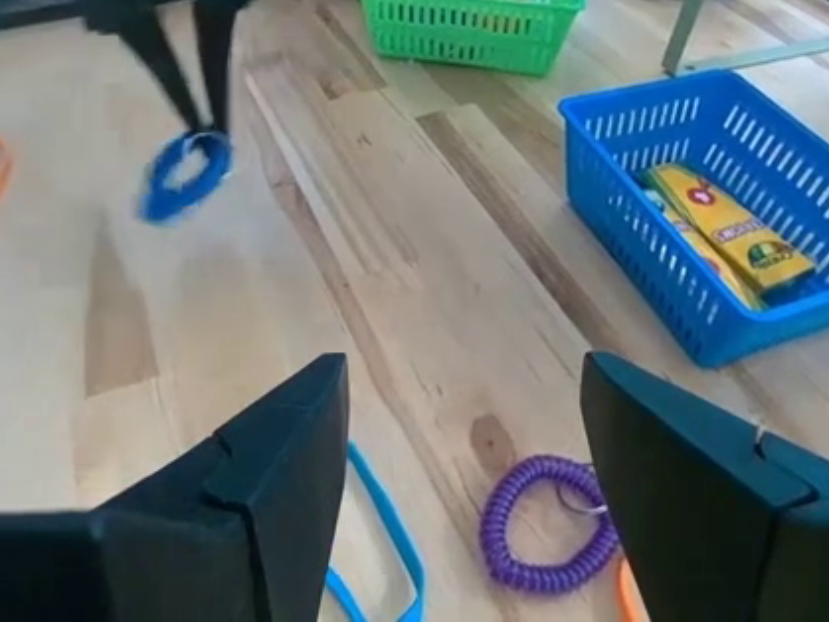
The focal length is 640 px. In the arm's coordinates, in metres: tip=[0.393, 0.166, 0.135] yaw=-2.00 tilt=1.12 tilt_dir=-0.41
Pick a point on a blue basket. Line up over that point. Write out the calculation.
Blue basket: at (695, 119)
Going straight down, the gripper lands at: (463, 617)
Gap right in the picture ~ 0.143 m
Gap up in the picture ~ 0.249 m
Picture right, in the arm's axes = (cos(yaw), sin(yaw)) = (cos(-2.00), sin(-2.00)) = (-0.416, -0.909)
Picture up, in the arm's axes = (-sin(yaw), cos(yaw)) = (0.909, -0.416)
Move = gap right * picture right + gap up * picture up = 0.143 * (-0.416, -0.909) + 0.249 * (0.909, -0.416) = (0.167, -0.234) m
Goal = tip + move = (0.393, 0.166) + (0.167, -0.234) = (0.560, -0.068) m
Distance to move = sqrt(0.167**2 + (-0.234)**2) = 0.287 m
Lined up already (within 0.02 m)? 0.287 >= 0.02, so no
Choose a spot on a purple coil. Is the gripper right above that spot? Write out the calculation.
Purple coil: at (533, 579)
Going straight down, the gripper lands at: (463, 617)
Gap right in the picture ~ 0.025 m
Gap up in the picture ~ 0.010 m
Picture right, in the arm's axes = (cos(yaw), sin(yaw)) = (cos(-2.00), sin(-2.00)) = (-0.416, -0.909)
Picture up, in the arm's axes = (-sin(yaw), cos(yaw)) = (0.909, -0.416)
Move = gap right * picture right + gap up * picture up = 0.025 * (-0.416, -0.909) + 0.010 * (0.909, -0.416) = (-0.001, -0.027) m
Goal = tip + move = (0.393, 0.166) + (-0.001, -0.027) = (0.392, 0.139) m
Distance to move = sqrt((-0.001)**2 + (-0.027)**2) = 0.027 m
Lined up (within 0.02 m)? 0.027 >= 0.02, so no
